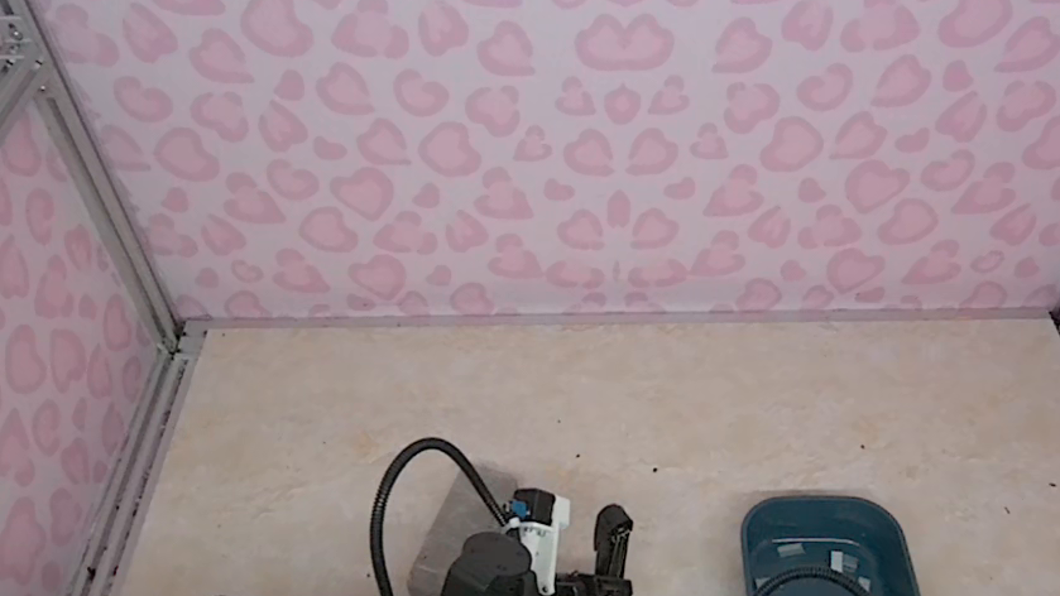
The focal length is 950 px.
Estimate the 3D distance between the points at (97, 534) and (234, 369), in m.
0.251
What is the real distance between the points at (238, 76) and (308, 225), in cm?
20.1
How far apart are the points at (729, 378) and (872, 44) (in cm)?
41.1
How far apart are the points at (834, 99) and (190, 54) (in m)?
0.687
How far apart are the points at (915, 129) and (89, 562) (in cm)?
105.0
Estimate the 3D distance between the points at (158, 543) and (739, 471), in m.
0.651
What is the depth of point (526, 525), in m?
0.833
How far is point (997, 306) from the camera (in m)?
1.273
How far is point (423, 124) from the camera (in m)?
1.052
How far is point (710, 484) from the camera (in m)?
1.075
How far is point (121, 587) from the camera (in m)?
1.003
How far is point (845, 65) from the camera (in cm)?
100.6
